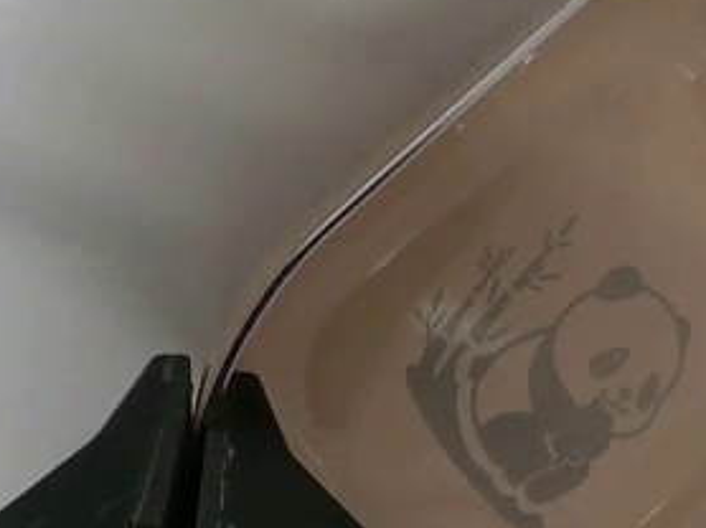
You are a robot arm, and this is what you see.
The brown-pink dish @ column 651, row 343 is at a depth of 19 centimetres.
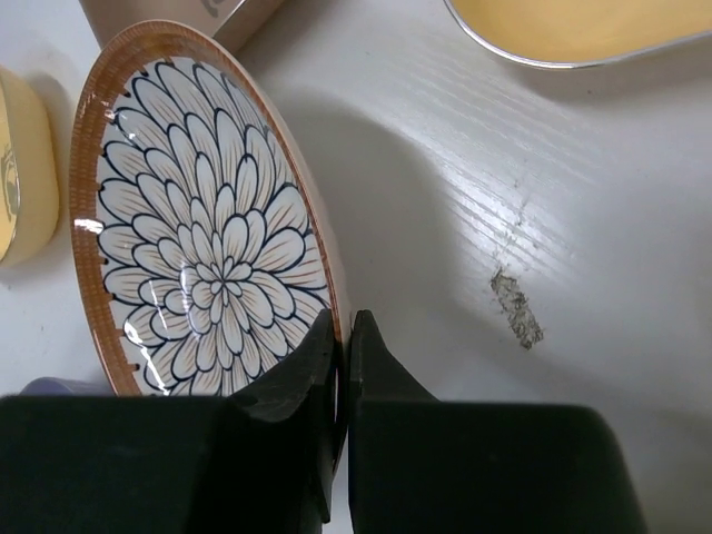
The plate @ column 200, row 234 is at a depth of 21 centimetres.
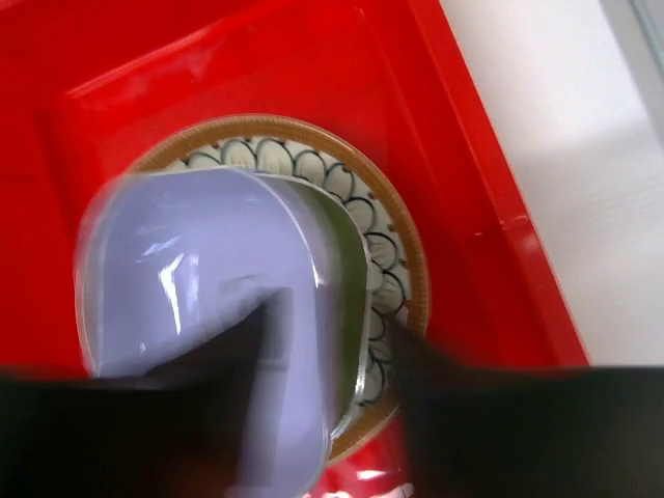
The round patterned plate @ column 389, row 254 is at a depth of 22 centimetres.
